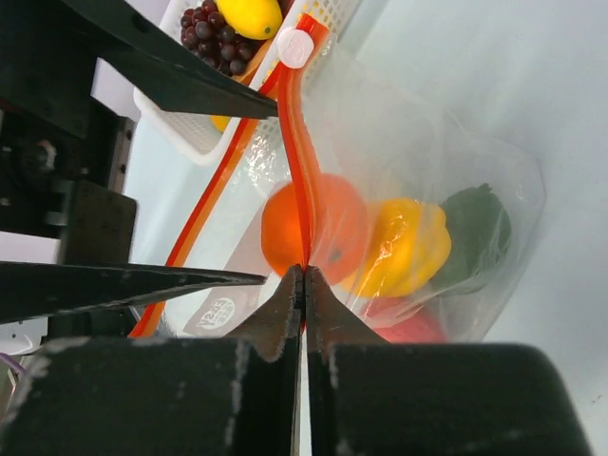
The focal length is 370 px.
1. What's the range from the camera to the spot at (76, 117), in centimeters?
17.1 cm
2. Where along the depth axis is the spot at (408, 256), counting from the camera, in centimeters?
25.8 cm
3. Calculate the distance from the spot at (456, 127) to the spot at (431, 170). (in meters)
0.046 m
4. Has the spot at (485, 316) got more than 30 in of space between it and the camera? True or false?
false
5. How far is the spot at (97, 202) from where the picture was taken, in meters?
0.190 m
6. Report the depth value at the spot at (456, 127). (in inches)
13.7 in
